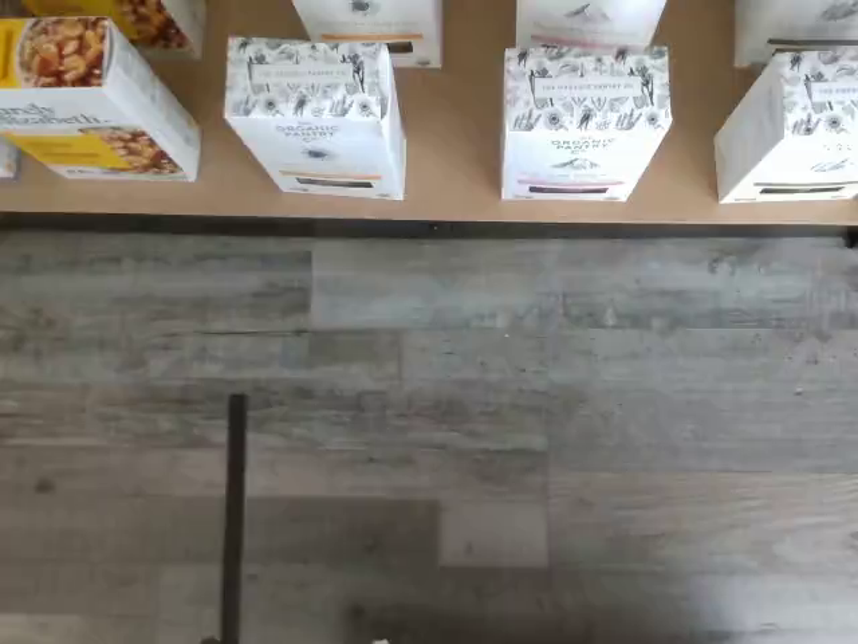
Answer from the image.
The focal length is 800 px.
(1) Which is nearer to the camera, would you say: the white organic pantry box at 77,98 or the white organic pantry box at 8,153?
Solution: The white organic pantry box at 77,98.
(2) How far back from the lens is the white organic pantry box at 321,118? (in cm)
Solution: About 60.7 centimeters.
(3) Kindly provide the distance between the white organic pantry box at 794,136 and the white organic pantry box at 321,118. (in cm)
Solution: About 34.8 centimeters.
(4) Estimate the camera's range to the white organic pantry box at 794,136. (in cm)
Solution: About 59.3 centimeters.
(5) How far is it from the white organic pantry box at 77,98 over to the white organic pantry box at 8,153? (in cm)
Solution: About 22.3 centimeters.
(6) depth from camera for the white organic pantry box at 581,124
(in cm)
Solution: About 59.7 centimeters.
